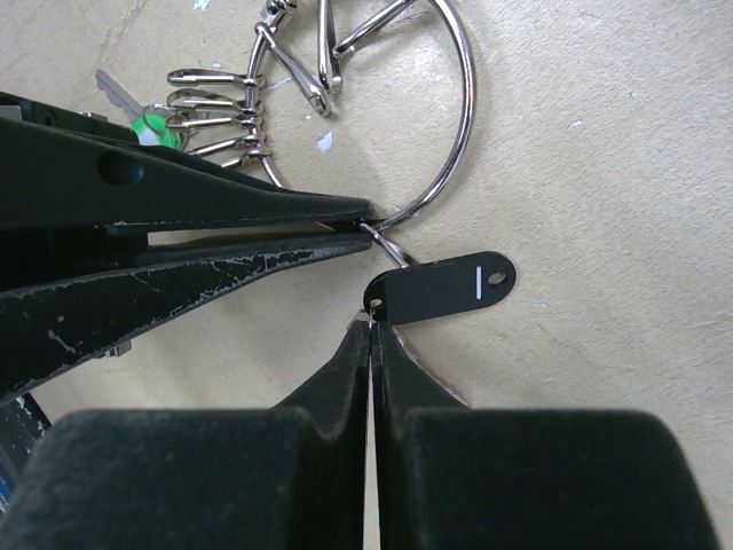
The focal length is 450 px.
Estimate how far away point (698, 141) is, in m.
0.122
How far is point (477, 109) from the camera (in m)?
0.140
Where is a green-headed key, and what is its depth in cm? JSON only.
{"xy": [155, 127], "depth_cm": 18.1}
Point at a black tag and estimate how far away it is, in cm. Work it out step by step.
Location: (446, 288)
Endpoints: (365, 304), (515, 273)
Span in pixels = sqrt((515 - 365)^2 + (304 - 273)^2) = 153 px
Actual span: about 5.0 cm
Depth = focal length * actual span / span in pixels = 450 * 5.0 / 153 = 14.7 cm
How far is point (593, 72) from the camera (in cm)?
12.7
